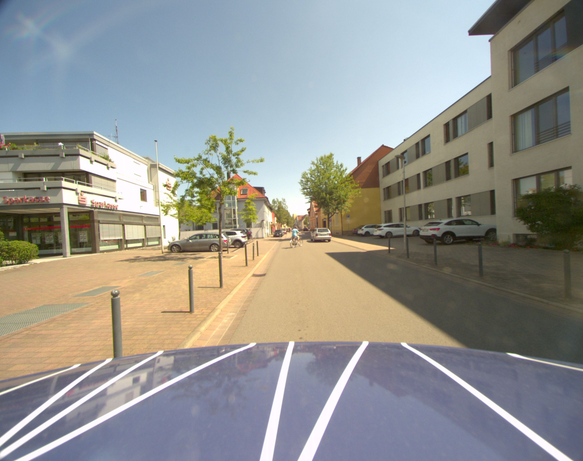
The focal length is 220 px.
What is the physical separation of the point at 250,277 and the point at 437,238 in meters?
11.5

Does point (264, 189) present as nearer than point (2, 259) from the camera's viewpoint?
No

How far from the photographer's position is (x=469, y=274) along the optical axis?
659 centimetres

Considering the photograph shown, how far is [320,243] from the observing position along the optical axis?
68.3 ft

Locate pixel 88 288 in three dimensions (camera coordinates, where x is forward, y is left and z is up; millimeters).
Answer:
(6798, 6290, -1813)

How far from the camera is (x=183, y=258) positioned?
13709mm

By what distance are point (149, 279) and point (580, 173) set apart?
17.0 meters

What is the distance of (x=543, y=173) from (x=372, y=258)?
830 cm

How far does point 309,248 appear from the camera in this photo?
16644 millimetres

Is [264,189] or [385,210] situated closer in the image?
[385,210]

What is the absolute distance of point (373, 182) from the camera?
32820 millimetres

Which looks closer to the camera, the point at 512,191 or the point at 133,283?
the point at 133,283

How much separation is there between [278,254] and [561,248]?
42.0ft

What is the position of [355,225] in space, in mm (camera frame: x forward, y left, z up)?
(32914, -9618, 682)

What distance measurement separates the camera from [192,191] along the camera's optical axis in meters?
11.7

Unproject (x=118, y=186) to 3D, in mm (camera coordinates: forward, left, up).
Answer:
(19552, 15405, 3913)

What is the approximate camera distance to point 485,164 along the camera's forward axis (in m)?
15.4

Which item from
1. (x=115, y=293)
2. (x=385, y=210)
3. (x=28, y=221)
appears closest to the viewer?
(x=115, y=293)

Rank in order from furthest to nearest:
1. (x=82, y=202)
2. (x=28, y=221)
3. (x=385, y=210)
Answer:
(x=385, y=210) > (x=28, y=221) > (x=82, y=202)

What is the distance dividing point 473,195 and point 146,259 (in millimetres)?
23559

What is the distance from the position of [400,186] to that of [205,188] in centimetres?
2420

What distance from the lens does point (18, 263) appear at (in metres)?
11.5

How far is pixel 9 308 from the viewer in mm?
5182
